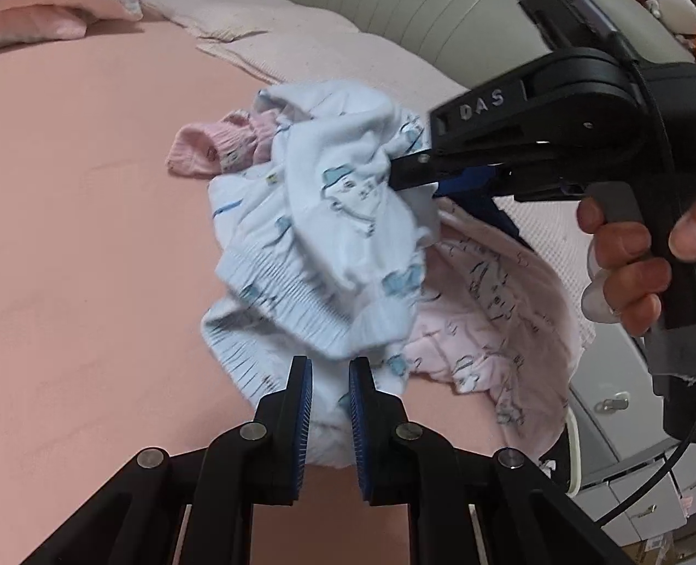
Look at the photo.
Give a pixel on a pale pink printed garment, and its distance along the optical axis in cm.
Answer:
column 486, row 298, 22.5 cm
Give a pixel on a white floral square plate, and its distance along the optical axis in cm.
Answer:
No white floral square plate in this image
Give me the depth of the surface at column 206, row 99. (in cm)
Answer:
34.5
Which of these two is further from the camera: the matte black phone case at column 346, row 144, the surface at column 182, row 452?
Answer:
No matte black phone case in view
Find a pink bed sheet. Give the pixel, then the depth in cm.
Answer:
column 60, row 233, 16.2 cm
